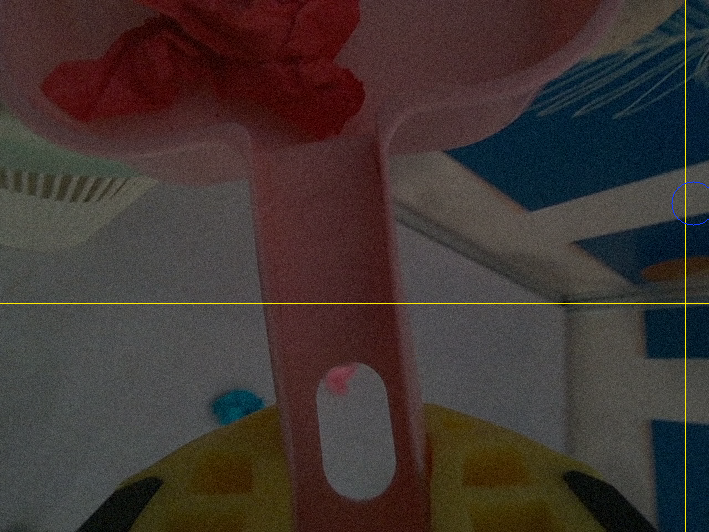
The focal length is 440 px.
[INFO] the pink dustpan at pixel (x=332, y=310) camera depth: 8.1 cm.
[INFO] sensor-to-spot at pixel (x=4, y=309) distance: 35.4 cm.
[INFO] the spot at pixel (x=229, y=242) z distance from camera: 48.7 cm.
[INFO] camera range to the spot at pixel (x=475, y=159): 54.9 cm.
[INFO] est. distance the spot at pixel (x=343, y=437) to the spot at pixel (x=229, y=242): 27.3 cm.
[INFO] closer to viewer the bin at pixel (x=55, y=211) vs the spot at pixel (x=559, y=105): The bin at pixel (x=55, y=211).
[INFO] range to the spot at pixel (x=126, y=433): 39.2 cm.
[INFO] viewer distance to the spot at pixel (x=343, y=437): 53.6 cm.
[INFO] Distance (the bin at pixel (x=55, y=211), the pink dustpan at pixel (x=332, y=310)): 23.1 cm.
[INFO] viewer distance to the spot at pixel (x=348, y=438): 53.9 cm.
